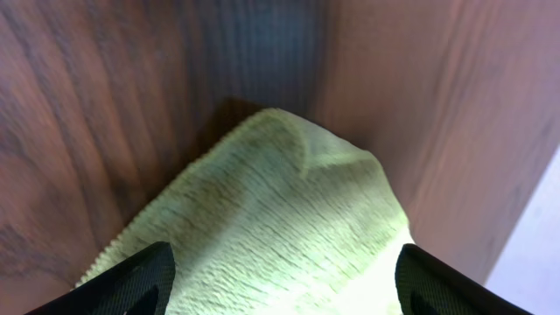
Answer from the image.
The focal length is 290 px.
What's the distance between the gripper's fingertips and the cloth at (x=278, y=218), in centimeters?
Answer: Roughly 4.6 centimetres
